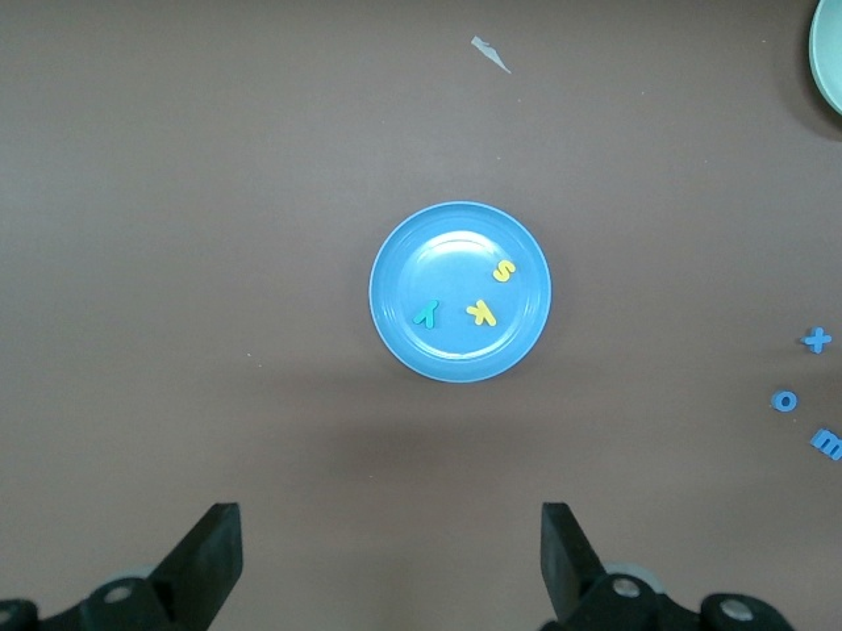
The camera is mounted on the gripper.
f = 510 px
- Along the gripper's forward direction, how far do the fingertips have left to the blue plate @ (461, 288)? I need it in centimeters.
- 41.4 cm
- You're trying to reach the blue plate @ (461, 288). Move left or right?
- right
